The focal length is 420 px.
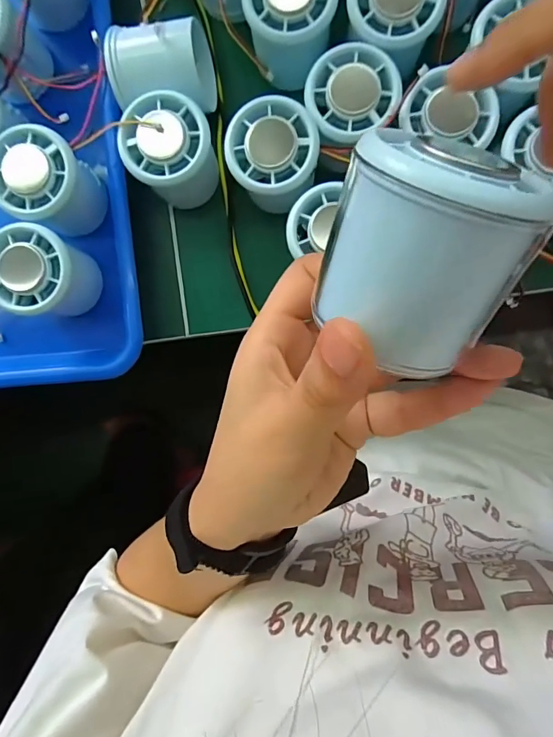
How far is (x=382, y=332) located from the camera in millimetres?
123

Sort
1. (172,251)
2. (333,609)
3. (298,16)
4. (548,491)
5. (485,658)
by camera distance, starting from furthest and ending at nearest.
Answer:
(548,491), (172,251), (298,16), (333,609), (485,658)

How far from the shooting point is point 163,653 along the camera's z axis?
232 mm

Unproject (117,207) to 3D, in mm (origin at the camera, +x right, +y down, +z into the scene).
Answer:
(-108, -110, 287)

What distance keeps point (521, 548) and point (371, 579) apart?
0.120 m

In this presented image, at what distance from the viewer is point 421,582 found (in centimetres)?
25.0

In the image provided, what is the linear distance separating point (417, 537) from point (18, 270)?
1.036 feet

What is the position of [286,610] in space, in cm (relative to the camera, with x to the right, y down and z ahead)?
(0.5, 13.0, 22.6)

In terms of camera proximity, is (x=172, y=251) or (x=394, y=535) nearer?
(x=394, y=535)

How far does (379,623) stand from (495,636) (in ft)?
0.180

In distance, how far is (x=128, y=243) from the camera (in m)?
0.288

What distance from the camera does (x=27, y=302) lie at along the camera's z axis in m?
0.272

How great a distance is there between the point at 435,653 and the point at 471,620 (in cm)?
2.7

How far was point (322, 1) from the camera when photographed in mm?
256

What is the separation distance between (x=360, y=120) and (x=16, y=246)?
0.224 metres

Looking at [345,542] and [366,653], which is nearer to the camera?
[366,653]

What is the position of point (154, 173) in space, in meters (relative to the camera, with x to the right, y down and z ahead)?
(-0.076, -0.122, 0.264)

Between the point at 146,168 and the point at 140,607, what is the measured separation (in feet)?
0.882

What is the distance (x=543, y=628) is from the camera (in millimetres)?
201

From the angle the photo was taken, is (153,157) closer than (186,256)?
Yes

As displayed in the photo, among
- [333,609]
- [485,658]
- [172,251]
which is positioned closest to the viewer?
[485,658]

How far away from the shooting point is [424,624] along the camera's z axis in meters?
0.217

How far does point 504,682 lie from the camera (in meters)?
0.183
